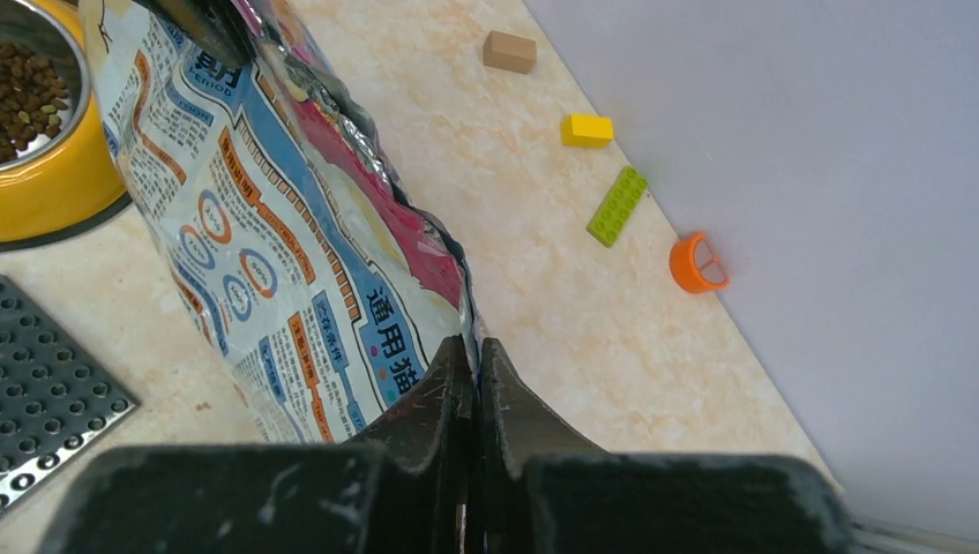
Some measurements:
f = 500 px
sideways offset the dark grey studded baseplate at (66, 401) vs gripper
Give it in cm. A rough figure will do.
left 28
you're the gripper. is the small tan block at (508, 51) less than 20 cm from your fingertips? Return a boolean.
False
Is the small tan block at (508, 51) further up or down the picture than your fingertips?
Up
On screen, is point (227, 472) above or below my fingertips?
Below
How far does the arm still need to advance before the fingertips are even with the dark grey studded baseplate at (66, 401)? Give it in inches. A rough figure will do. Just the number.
3
